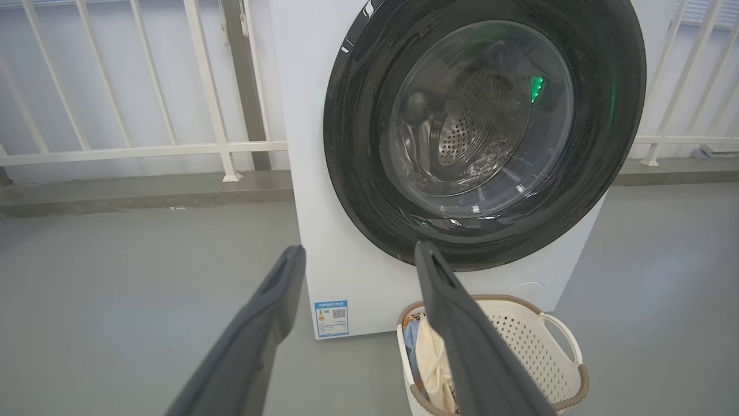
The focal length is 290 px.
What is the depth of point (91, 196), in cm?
104.5
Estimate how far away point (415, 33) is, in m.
0.336
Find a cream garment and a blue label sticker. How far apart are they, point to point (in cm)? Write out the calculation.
Cream garment: pixel (435, 370), depth ≈ 41.9 cm
Blue label sticker: pixel (332, 316), depth ≈ 54.7 cm
Offset across the image ≈ 17.1 cm
Depth offset = 54.7 - 41.9 = 12.8 cm
Distance = √(offset across the image² + depth offset²) = √(17.1² + 12.8²) = 21.4 cm
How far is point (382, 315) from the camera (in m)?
0.563
